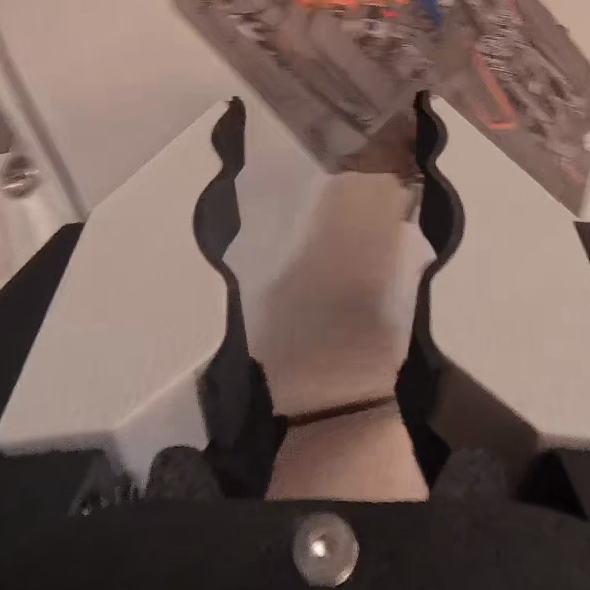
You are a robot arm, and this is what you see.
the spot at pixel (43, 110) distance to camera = 154 mm
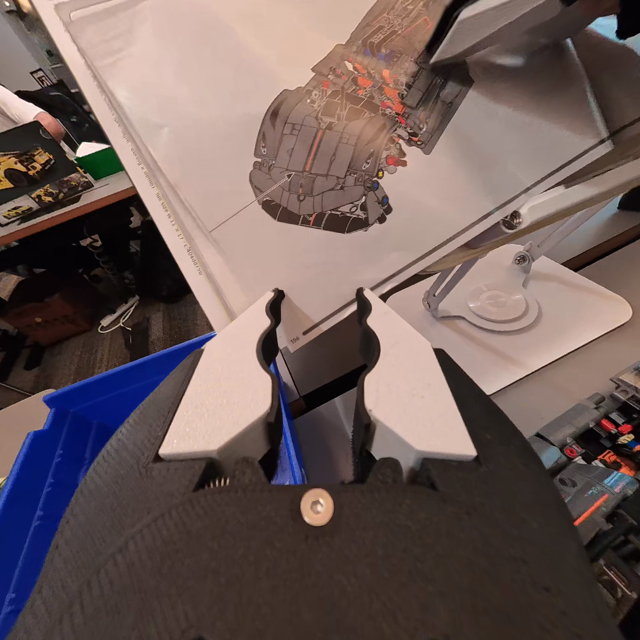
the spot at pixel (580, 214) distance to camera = 269 mm
